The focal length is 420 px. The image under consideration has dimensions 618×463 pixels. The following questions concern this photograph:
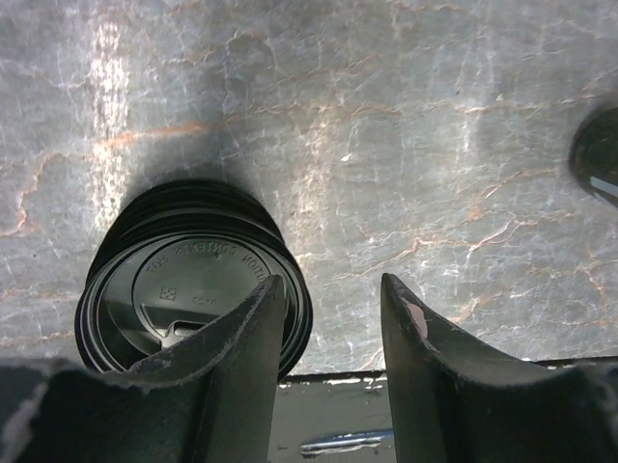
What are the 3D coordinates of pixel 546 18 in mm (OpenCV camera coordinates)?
(142, -128, 240)

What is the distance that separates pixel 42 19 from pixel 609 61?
32.3 centimetres

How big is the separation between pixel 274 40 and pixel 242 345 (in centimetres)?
17.2

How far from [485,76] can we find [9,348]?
316mm

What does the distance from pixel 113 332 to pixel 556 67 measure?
0.954 feet

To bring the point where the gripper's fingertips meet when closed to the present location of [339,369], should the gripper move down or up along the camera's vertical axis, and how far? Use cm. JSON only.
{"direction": "down", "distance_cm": 8.4}

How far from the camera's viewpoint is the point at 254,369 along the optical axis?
3.65 inches

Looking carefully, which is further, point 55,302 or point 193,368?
point 55,302

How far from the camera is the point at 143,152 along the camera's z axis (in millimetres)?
216

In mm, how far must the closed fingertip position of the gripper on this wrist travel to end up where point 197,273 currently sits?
61

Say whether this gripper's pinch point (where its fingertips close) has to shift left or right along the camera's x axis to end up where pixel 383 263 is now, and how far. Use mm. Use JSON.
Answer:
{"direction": "right", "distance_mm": 43}

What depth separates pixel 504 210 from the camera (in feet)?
0.950

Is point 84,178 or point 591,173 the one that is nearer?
point 84,178

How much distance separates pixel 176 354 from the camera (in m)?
0.082

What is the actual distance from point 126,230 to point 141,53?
87 millimetres

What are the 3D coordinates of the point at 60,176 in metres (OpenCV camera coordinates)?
(-0.121, -0.027, 0.211)

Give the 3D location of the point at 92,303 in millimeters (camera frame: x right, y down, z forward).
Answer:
(-82, 27, 163)

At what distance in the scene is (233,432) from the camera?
74mm

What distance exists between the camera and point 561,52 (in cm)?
25.1

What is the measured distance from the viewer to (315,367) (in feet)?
0.995

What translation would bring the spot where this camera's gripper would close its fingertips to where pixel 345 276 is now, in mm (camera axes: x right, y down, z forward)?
(17, 11, 129)

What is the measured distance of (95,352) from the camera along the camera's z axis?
0.171 metres

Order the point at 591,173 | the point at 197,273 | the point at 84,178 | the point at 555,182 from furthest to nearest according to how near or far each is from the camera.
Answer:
the point at 555,182 → the point at 591,173 → the point at 84,178 → the point at 197,273

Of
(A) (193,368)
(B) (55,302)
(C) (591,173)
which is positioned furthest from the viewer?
(C) (591,173)

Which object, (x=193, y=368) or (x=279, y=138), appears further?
(x=279, y=138)

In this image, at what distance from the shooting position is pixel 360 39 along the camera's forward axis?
219 mm

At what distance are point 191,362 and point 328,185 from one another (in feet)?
0.596
